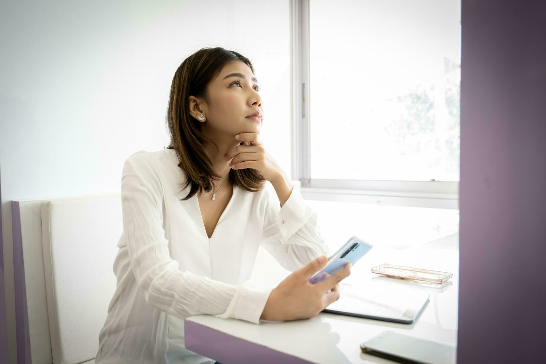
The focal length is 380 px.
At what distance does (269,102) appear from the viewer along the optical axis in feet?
8.45

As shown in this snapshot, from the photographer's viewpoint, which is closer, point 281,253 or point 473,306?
point 473,306

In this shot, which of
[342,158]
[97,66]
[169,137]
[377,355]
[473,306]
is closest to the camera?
[473,306]

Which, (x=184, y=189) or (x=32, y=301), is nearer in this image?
(x=184, y=189)

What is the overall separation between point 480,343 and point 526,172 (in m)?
0.19

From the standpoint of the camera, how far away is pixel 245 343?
641mm

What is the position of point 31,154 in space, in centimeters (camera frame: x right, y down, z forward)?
(-91, -10, 145)

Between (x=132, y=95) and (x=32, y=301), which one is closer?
(x=32, y=301)

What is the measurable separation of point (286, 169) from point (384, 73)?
2.94 ft

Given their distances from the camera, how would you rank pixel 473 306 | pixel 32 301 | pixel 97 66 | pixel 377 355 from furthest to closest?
pixel 97 66
pixel 32 301
pixel 377 355
pixel 473 306

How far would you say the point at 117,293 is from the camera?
3.59 feet

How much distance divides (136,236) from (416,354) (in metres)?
0.63

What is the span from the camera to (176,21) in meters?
1.99

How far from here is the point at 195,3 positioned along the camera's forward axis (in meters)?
2.10

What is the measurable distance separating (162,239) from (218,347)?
319mm

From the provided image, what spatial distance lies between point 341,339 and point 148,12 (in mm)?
1776

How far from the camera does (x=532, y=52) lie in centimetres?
36

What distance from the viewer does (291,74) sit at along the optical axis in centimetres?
274

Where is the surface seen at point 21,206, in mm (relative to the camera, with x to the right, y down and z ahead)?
(-888, 87, 1358)

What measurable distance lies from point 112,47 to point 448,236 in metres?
1.86

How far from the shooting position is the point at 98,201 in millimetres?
1458

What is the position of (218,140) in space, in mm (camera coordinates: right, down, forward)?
(-182, -139, 1283)

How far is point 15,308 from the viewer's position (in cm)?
141
